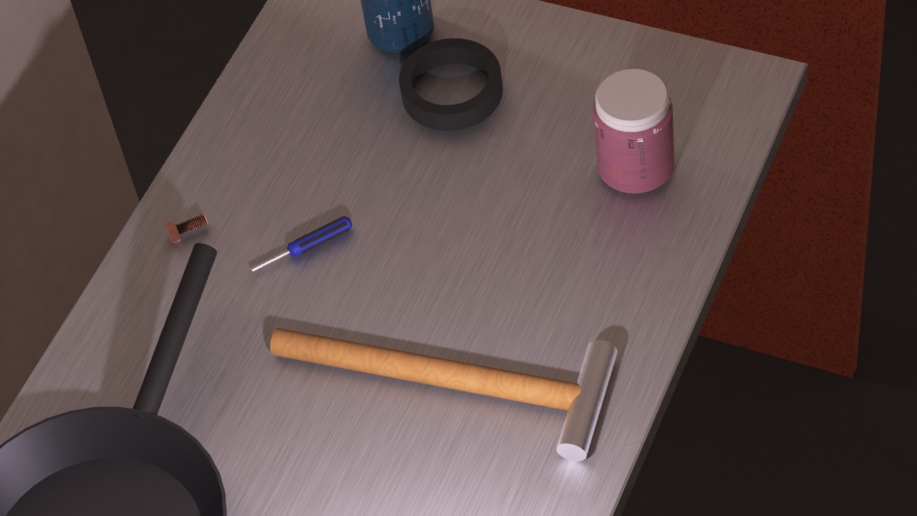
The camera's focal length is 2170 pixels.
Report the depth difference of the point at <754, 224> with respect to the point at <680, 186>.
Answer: 73 cm.
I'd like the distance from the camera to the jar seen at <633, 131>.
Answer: 196 cm.
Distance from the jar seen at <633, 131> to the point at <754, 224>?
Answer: 83 cm.
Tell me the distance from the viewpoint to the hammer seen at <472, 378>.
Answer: 189 cm.
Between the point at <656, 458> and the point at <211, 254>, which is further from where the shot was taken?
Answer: The point at <656, 458>.
